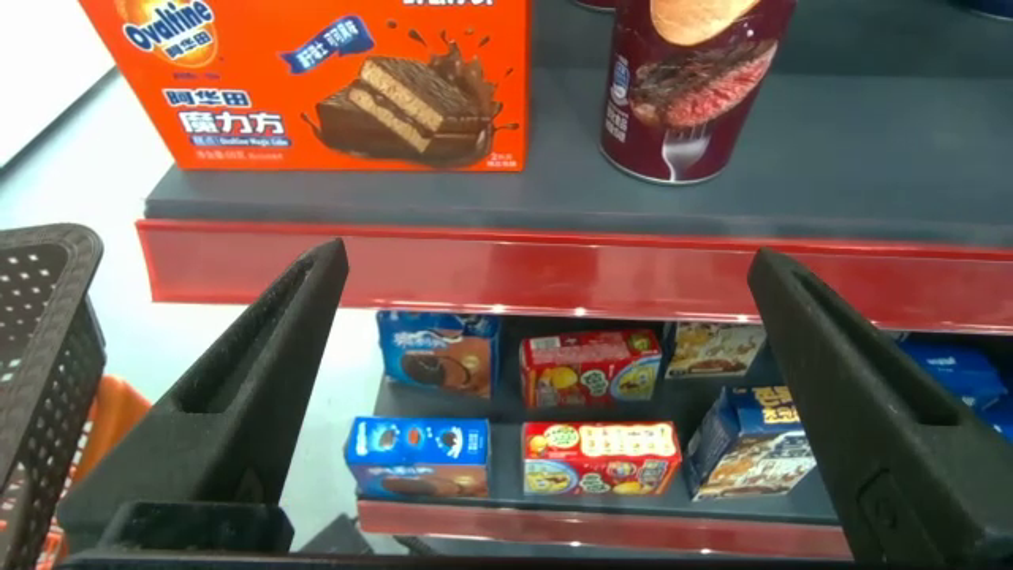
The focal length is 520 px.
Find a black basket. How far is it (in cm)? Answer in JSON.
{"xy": [51, 334], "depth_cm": 26.3}
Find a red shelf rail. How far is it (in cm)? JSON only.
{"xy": [920, 285], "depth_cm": 22.2}
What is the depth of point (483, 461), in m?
0.47
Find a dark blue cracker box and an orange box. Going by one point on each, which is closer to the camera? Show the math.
Dark blue cracker box: at (413, 458), depth ≈ 47.3 cm
Orange box: at (350, 84), depth ≈ 21.9 cm
Depths: 21.9 < 47.3
Closer: orange box
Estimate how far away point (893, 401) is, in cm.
8.1
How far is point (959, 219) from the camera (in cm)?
22.4
